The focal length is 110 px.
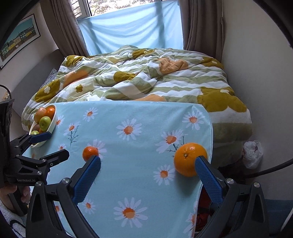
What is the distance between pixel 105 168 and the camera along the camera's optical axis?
0.213m

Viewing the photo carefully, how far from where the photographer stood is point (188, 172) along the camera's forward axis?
157 mm

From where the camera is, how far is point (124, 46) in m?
1.061

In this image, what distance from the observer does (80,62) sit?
2.584 ft

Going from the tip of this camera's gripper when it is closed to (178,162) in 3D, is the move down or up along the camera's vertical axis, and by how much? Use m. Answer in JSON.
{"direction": "down", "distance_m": 0.023}

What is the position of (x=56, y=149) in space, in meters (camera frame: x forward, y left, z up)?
(0.256, 0.275, -0.074)

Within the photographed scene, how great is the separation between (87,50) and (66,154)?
1.652m

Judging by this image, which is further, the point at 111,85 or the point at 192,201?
the point at 111,85

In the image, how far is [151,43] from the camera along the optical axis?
1.126m

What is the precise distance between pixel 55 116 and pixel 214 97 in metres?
0.612

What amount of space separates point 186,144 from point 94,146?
0.673 ft

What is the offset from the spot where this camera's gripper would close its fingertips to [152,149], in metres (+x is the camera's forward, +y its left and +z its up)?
(0.095, -0.009, -0.013)

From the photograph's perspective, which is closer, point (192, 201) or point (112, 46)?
point (192, 201)

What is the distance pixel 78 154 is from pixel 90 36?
1677mm

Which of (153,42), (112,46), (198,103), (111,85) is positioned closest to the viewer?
(198,103)

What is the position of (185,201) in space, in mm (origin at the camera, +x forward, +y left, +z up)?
(156, -68, -135)

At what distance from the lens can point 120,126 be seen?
0.269 m

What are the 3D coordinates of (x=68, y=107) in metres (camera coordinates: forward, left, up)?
(0.356, 0.302, 0.070)

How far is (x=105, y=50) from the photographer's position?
1.263 m

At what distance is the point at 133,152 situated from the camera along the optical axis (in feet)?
0.743

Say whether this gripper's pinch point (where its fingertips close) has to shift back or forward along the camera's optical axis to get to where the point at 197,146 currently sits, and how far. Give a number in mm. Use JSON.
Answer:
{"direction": "forward", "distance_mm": 35}

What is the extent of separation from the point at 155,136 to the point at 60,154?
188mm

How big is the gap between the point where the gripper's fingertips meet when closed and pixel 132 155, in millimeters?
103

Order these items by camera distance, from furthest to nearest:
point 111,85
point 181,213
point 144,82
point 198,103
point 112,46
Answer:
point 112,46, point 111,85, point 144,82, point 198,103, point 181,213

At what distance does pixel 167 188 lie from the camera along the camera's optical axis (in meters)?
0.176

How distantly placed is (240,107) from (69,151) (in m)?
0.593

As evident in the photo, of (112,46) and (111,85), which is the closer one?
(111,85)
